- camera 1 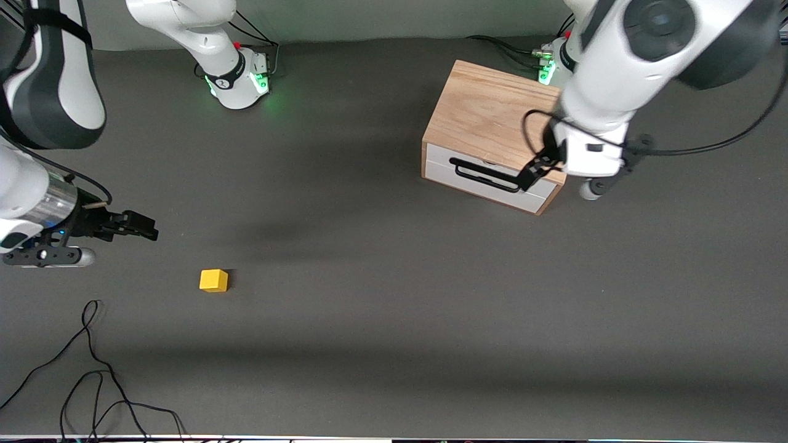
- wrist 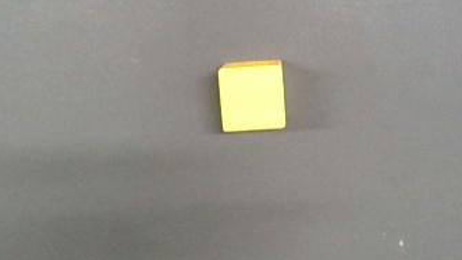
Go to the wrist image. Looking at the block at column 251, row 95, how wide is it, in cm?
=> 5.2 cm
